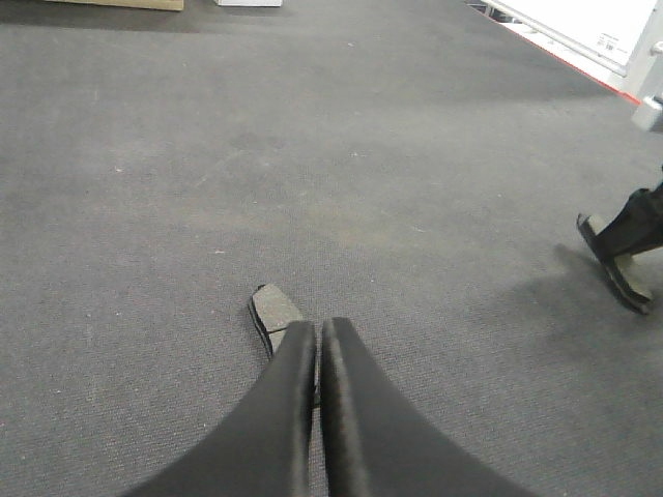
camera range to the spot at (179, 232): 48.2cm
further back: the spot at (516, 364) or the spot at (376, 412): The spot at (516, 364)
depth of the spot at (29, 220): 46.6cm
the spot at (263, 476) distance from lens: 6.1cm
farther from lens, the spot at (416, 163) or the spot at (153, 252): The spot at (416, 163)
